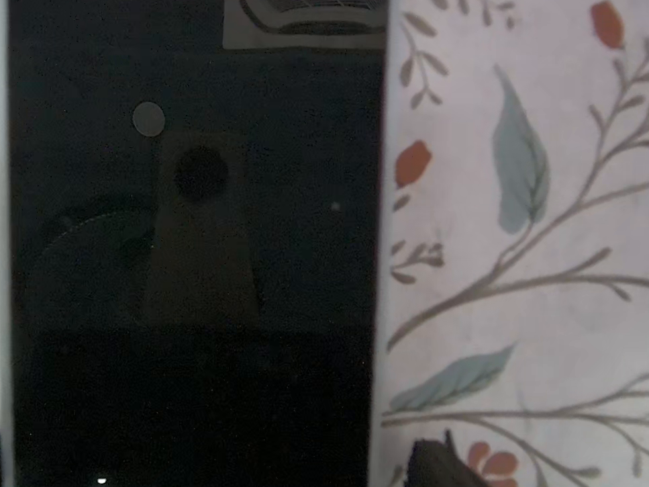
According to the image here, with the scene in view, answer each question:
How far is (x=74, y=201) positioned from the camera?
8.1 cm

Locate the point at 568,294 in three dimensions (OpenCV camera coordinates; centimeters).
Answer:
(5.3, 1.0, 12.1)

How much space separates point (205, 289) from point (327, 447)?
0.041 meters

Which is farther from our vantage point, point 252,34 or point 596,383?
point 596,383

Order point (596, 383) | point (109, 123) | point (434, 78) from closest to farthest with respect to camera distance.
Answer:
point (109, 123), point (434, 78), point (596, 383)

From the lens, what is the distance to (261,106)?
0.297ft

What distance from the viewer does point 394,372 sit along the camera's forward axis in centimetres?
11.3

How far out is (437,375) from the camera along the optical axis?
116mm

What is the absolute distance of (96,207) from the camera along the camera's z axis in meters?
0.083

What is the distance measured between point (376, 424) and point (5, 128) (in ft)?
0.324

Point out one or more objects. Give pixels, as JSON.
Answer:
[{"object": "dark glass-fronted phone", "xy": [200, 203]}]

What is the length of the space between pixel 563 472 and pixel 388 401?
1.80 inches

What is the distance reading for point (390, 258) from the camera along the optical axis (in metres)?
0.108

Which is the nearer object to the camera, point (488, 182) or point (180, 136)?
point (180, 136)

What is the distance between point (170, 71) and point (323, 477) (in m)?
0.086

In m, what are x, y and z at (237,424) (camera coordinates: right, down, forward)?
(-0.019, 0.035, 0.095)

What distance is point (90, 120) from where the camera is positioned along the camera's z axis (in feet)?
0.267

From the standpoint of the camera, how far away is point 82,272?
0.273 ft
